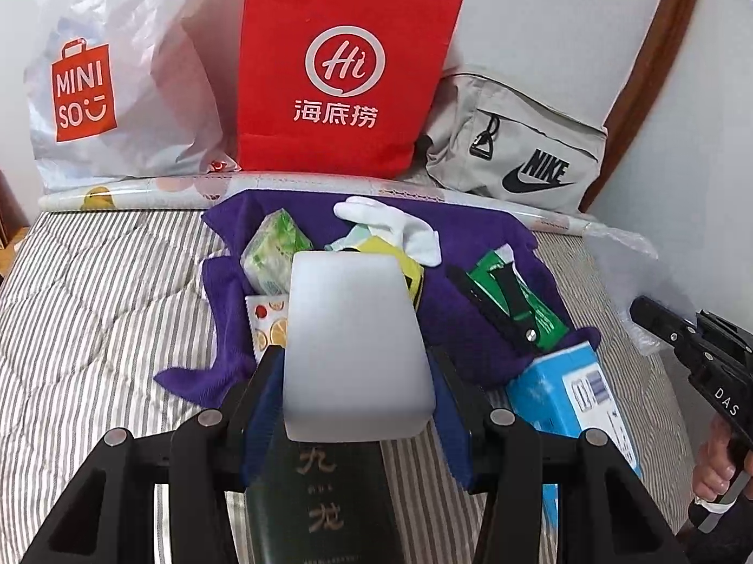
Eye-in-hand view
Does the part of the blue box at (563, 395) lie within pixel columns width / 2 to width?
yes
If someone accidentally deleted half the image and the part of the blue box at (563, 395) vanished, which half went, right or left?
right
